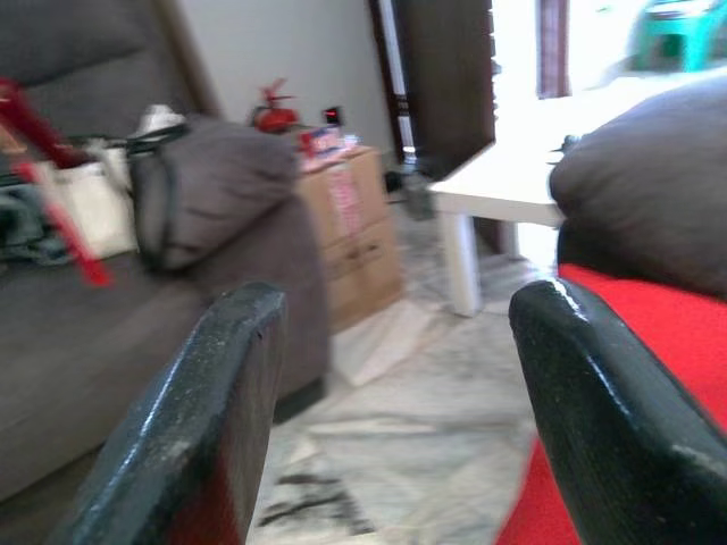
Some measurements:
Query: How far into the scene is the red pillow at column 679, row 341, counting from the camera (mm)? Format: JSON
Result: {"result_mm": 362}
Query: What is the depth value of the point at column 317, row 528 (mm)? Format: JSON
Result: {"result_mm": 788}
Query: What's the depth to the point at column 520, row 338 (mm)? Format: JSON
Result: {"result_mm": 97}
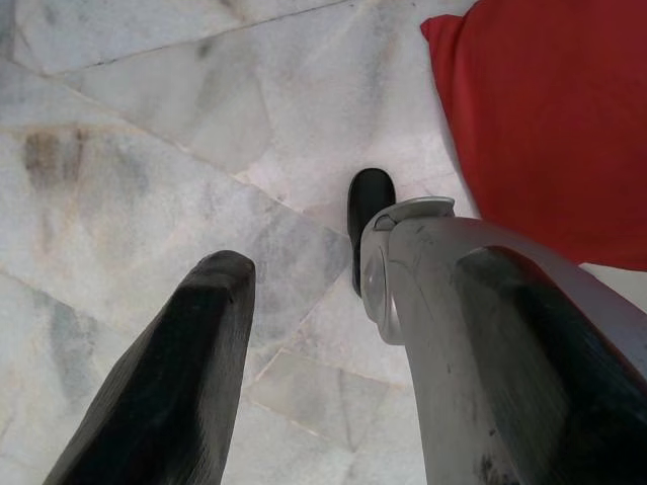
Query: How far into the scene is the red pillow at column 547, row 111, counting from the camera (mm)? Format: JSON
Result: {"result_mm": 420}
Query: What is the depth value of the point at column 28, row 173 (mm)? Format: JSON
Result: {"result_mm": 630}
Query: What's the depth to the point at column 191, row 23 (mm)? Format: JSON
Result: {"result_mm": 579}
